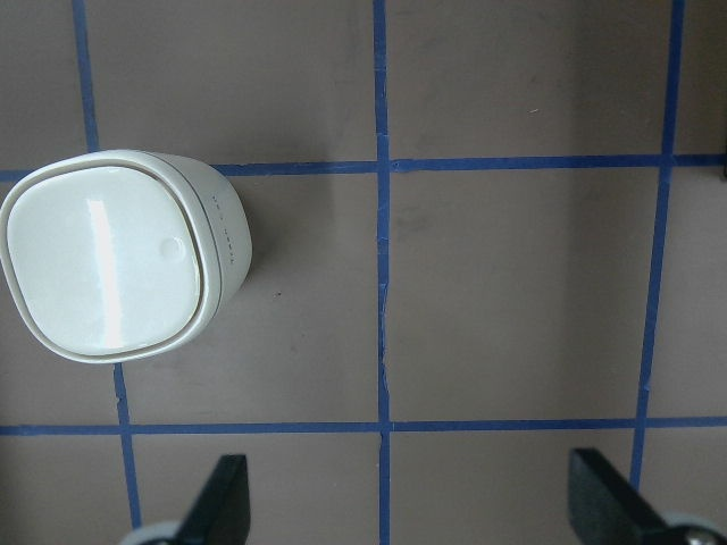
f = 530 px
The depth of the spot at (525, 418) is 48.7cm.
Along the camera's viewing axis, the spot at (517, 408) is 48.5cm out.
The depth of the spot at (562, 234) is 45.1cm.
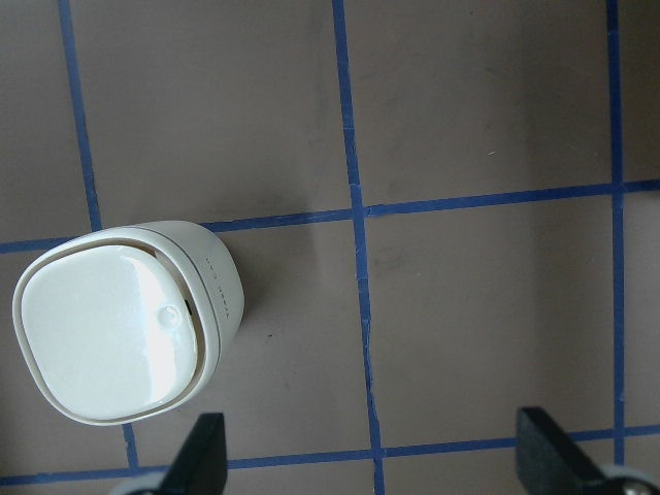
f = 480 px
The depth of the spot at (616, 84) is 41.8cm.
Along the camera's viewing axis, the spot at (523, 297) is 44.7cm out.
The depth of the spot at (85, 184) is 43.5cm.
